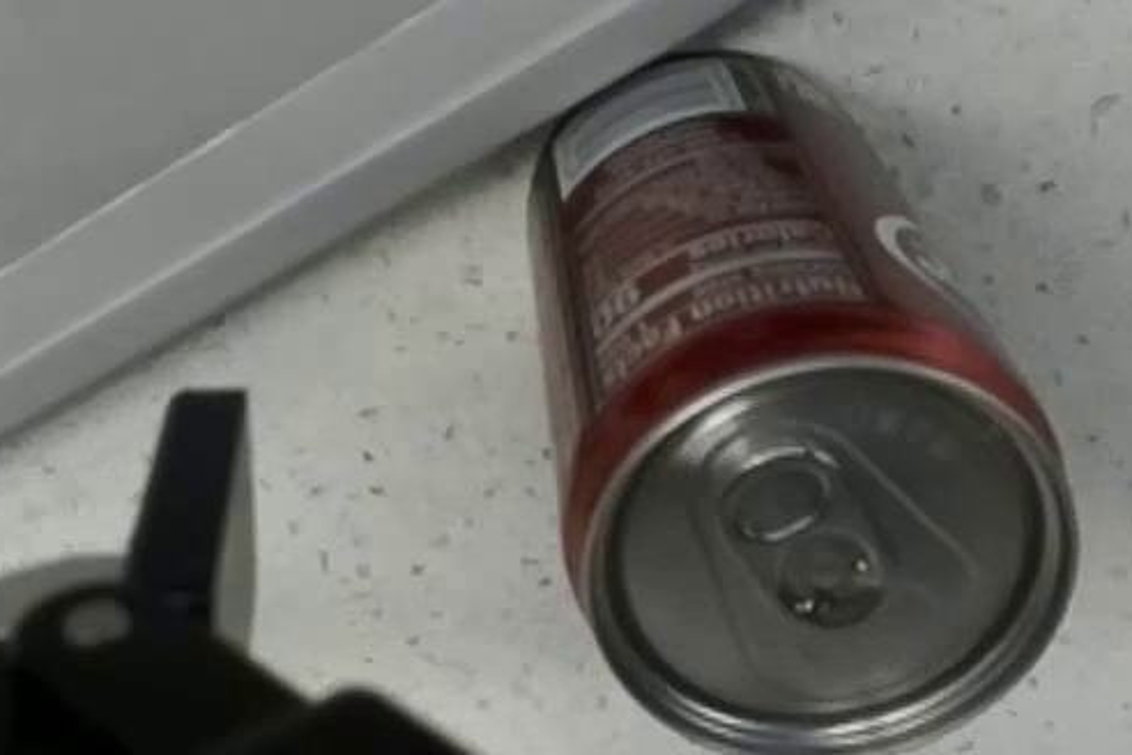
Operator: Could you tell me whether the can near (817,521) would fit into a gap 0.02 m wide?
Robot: No.
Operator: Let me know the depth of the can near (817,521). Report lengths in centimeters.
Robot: It's 18.4 cm away.
